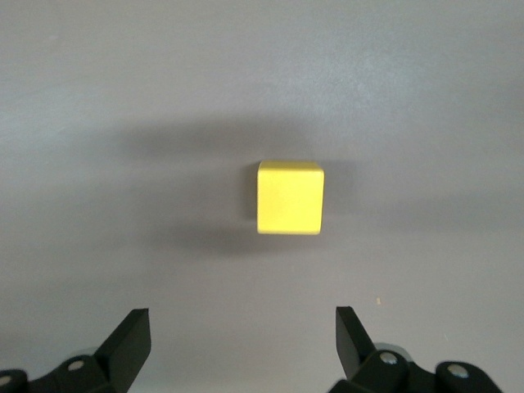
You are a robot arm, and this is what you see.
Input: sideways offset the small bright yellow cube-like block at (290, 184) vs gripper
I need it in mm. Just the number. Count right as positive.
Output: 31
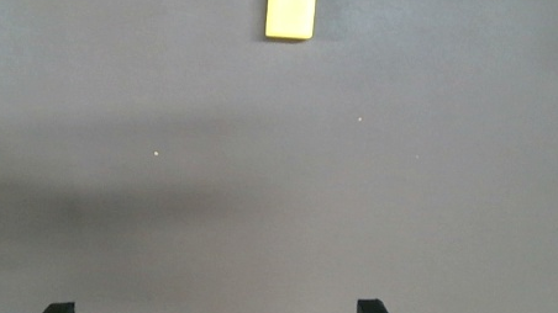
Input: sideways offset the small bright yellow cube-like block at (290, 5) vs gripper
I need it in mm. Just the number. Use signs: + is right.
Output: 58
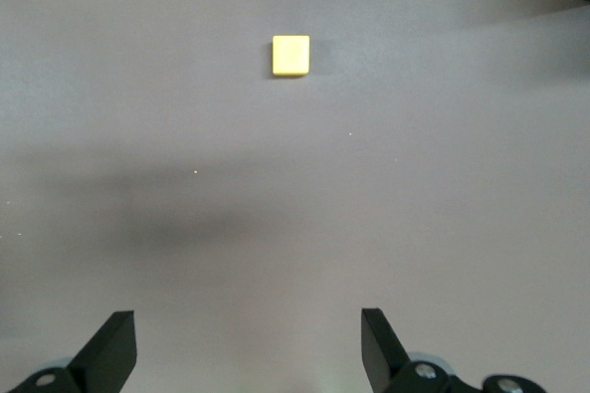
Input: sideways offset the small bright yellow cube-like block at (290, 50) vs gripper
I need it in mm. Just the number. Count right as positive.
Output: 36
